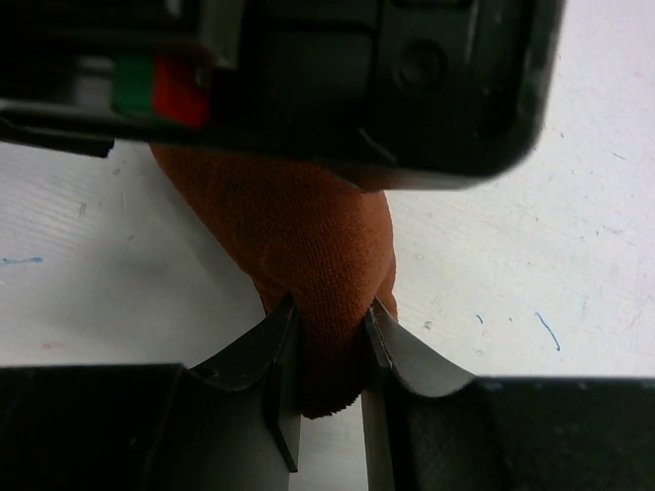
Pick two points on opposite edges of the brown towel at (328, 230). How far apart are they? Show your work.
Real size ~ 5.5 cm
Opposite edges: (251, 276), (385, 198)
Apparent size = sqrt((385 - 251)**2 + (276 - 198)**2) = 155 px
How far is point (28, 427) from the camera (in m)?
0.031
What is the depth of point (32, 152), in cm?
17.4
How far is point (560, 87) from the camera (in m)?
0.277
